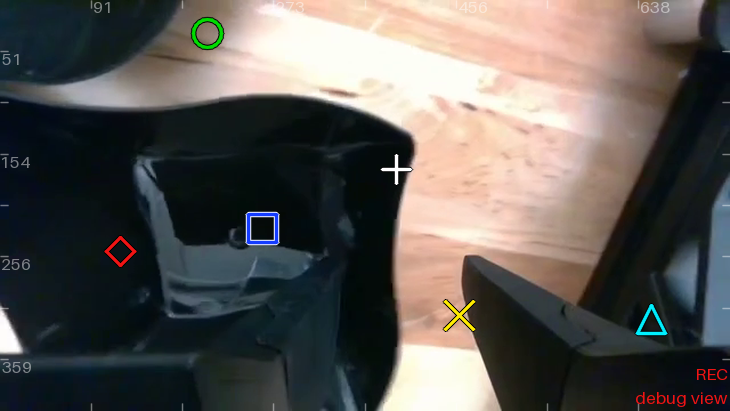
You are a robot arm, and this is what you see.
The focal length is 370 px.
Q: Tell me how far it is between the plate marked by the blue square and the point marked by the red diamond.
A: 4.1 centimeters
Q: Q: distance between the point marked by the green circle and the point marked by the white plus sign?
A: 6.4 centimeters
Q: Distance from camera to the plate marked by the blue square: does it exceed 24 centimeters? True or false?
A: False
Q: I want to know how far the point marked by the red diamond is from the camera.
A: 10.6 centimeters
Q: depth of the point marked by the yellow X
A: 14.3 centimeters
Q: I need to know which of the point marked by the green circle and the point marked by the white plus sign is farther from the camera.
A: The point marked by the white plus sign
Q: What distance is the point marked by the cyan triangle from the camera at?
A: 11.8 centimeters
